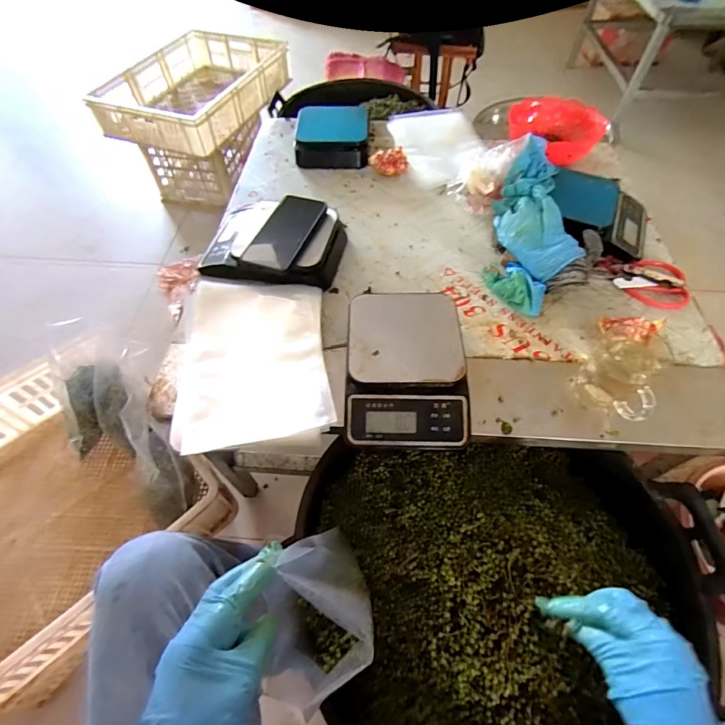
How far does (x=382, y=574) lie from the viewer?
487 mm

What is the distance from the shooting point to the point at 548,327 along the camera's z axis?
584 millimetres

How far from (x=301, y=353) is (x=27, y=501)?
1.798 feet

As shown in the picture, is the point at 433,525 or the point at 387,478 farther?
the point at 387,478

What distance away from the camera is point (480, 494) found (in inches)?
20.16

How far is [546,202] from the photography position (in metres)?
0.617

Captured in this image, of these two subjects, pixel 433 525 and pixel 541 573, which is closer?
pixel 541 573

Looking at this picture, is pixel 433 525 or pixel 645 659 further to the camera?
pixel 433 525

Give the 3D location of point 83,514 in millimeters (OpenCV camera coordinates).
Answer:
(-447, 243, 637)

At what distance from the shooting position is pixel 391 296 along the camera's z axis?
1.808ft

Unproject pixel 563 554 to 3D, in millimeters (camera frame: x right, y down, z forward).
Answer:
(231, 221, 458)

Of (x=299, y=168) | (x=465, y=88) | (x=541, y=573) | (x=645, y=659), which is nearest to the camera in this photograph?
(x=645, y=659)

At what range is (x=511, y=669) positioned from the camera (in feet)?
1.305

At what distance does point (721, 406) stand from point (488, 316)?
310mm

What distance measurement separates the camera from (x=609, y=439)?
1.613 ft

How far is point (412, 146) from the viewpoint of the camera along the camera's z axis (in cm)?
84.2

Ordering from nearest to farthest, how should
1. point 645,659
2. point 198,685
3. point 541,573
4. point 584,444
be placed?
point 198,685
point 645,659
point 541,573
point 584,444

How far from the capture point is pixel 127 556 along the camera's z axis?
1.241ft

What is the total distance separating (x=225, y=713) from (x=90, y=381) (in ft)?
1.731

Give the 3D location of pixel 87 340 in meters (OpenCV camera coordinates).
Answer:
(-0.492, -0.039, 0.710)

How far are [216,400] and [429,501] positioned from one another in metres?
0.300

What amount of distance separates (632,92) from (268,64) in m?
1.328

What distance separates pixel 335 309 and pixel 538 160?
43.8cm
